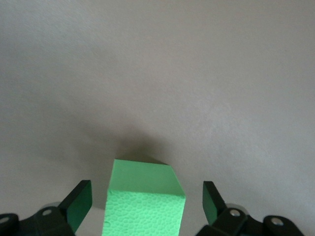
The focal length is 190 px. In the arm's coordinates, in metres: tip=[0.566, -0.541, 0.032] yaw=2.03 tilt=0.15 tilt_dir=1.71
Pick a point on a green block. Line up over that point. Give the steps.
Green block: pixel (145, 197)
Spot straight below the gripper: (146, 191)
Offset right in the image ≈ -0.003 m
Offset up in the image ≈ 0.009 m (measured parallel to the ground, though from here the point appears below the landing spot)
Image right, in the arm's axes = (cos(yaw), sin(yaw)) = (cos(2.03), sin(2.03)) = (-0.443, 0.896)
Image up, in the arm's axes = (-sin(yaw), cos(yaw)) = (-0.896, -0.443)
Move = offset right · image right + offset up · image up = -0.003 · (-0.443, 0.896) + 0.009 · (-0.896, -0.443) = (-0.007, -0.007) m
Target = tip + move = (0.566, -0.541) + (-0.007, -0.007) = (0.559, -0.548) m
Length of the move = √((-0.007)² + (-0.007)²) = 0.010 m
Lined up to begin with (within 0.02 m)? 0.010 < 0.02, so yes
